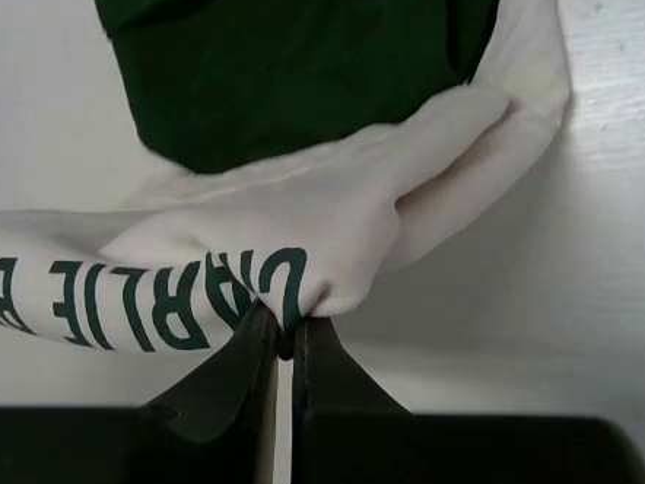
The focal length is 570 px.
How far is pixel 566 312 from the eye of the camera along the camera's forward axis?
281 mm

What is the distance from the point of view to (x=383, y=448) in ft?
0.11

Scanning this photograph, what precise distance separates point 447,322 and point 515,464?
0.29m

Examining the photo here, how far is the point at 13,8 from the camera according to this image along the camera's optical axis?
1.657 ft

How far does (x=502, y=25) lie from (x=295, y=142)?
12.8 centimetres

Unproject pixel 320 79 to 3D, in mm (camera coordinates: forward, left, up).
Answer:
(333, 1, 95)

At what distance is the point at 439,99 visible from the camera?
0.28 m

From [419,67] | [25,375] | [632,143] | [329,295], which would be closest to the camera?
[329,295]

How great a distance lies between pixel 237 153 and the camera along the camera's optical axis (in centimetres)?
36.7

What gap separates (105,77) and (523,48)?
12.39 inches

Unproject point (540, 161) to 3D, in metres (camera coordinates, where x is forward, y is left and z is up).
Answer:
(0.284, -0.108, 0.040)

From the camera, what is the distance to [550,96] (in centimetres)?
27.7

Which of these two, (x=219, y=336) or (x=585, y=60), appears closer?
(x=219, y=336)

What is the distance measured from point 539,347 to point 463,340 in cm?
3.9

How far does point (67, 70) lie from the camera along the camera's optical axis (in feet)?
1.54

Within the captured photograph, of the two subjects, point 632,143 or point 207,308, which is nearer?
point 207,308

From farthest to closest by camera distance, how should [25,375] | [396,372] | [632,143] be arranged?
[25,375], [396,372], [632,143]

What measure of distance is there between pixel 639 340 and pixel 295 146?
0.21m

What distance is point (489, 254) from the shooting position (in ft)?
0.98

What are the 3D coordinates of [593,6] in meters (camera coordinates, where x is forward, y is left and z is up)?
(0.269, -0.128, 0.111)

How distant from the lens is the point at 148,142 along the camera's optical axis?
1.307 ft

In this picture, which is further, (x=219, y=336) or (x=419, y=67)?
(x=419, y=67)

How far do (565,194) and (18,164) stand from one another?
0.46 meters
